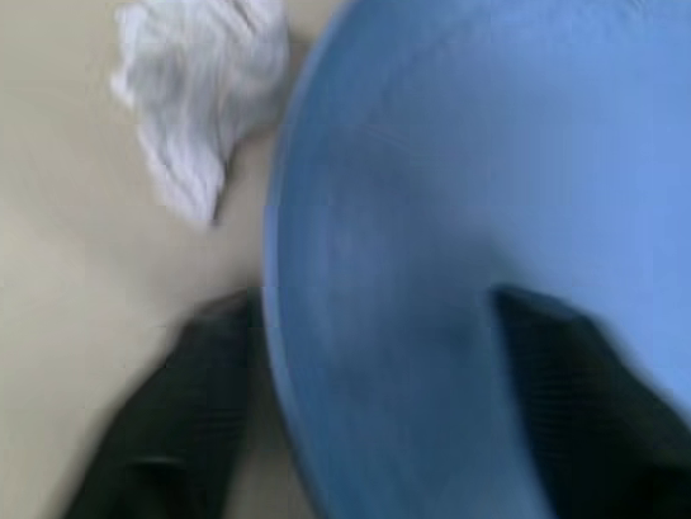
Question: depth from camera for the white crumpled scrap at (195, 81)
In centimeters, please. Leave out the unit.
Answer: 10.9

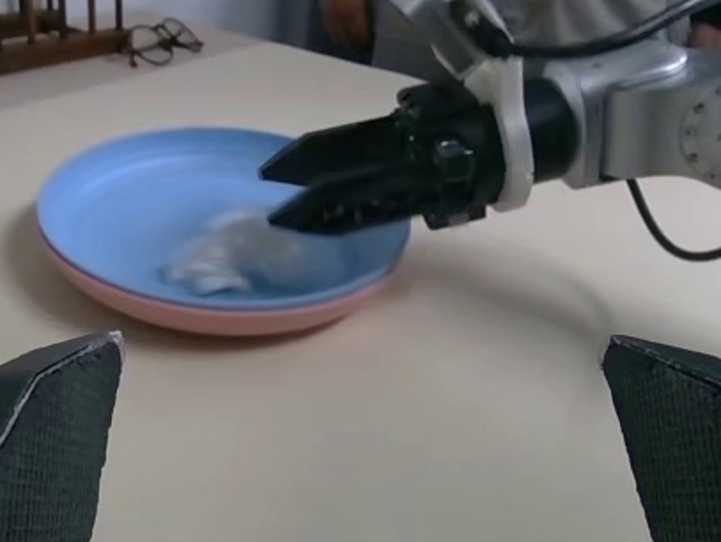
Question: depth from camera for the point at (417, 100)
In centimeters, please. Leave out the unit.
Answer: 32.1

